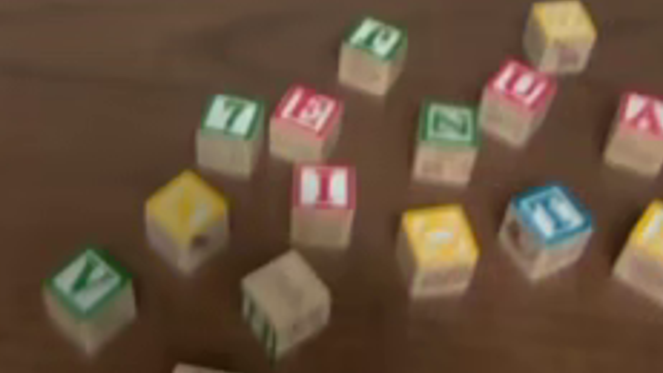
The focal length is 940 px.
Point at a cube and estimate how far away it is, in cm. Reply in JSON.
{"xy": [285, 291], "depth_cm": 42.1}
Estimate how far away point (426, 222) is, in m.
0.45
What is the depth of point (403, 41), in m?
0.53
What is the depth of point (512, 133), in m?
0.51
